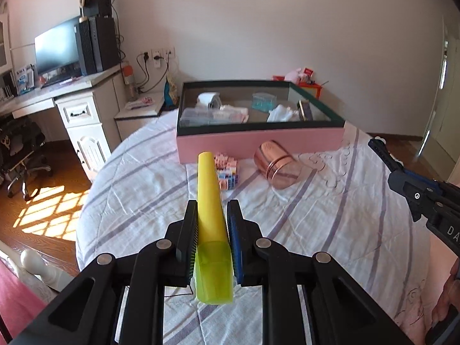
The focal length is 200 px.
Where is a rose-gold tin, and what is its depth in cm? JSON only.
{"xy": [274, 162], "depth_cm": 23.0}
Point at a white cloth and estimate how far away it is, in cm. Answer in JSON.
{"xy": [343, 209], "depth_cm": 20.0}
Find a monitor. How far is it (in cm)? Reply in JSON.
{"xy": [56, 55], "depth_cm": 101.5}
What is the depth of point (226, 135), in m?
0.270
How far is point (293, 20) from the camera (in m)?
1.111
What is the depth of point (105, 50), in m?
0.984
